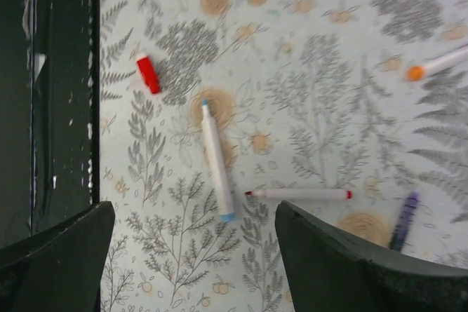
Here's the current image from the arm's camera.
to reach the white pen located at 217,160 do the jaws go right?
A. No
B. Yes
B
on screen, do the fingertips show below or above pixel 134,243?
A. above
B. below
A
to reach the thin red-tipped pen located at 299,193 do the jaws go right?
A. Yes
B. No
A
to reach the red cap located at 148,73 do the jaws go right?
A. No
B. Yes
A
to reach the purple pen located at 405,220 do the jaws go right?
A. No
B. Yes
B
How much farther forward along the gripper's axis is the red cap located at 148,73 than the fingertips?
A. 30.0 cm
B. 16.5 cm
B
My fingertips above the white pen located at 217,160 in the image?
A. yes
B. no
B
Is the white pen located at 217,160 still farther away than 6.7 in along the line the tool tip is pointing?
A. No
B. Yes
A
